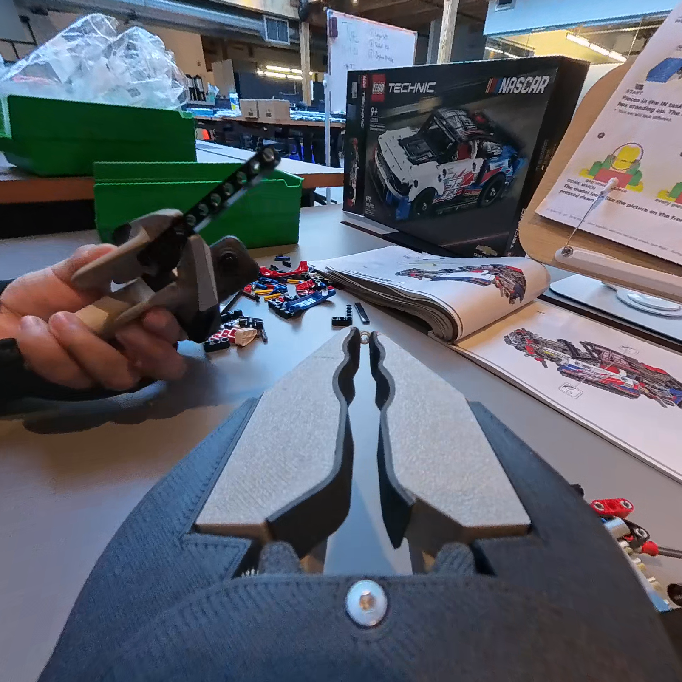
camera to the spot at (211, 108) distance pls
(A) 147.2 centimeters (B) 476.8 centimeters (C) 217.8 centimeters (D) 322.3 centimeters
B
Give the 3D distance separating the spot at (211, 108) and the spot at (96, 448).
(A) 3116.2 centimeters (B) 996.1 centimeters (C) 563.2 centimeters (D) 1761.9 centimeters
C
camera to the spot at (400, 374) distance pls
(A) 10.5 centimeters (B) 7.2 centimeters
A
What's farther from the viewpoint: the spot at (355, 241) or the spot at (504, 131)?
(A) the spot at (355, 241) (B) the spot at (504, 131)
A
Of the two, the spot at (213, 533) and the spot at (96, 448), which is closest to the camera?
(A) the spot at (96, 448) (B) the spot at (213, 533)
B
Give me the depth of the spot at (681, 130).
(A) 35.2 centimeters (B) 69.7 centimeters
A
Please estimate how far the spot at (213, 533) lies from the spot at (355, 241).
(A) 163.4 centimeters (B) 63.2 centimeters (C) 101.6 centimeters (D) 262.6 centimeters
B
